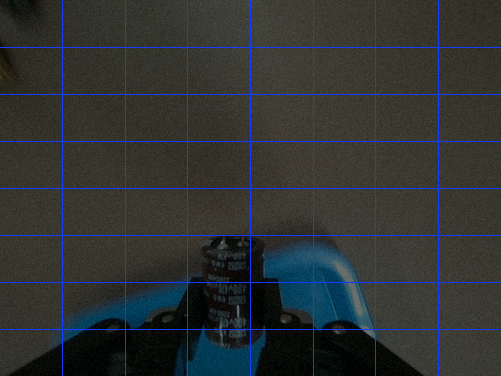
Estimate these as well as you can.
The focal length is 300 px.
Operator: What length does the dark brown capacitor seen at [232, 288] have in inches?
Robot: 2.0 inches
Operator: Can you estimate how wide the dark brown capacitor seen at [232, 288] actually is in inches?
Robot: 1.1 inches
